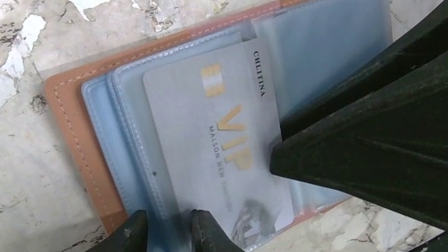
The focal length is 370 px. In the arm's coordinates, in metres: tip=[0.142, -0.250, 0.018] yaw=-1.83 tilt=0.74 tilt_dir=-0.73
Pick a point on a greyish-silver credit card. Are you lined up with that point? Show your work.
Greyish-silver credit card: pixel (219, 141)
Where the gripper would land, going straight down: (168, 217)
Gap right in the picture ≈ 0.021 m
Gap up in the picture ≈ 0.029 m
Picture right, in the arm's axes = (cos(yaw), sin(yaw)) = (cos(-1.83), sin(-1.83)) = (-0.256, -0.967)
Picture up, in the arm's axes = (-sin(yaw), cos(yaw)) = (0.967, -0.256)
Move = gap right · picture right + gap up · picture up = 0.021 · (-0.256, -0.967) + 0.029 · (0.967, -0.256) = (0.023, -0.028) m
Target = tip + move = (0.142, -0.250) + (0.023, -0.028) = (0.165, -0.278) m
Length of the move = √(0.023² + (-0.028)²) = 0.036 m
Lined up (within 0.02 m)? 0.036 ≥ 0.02, so no
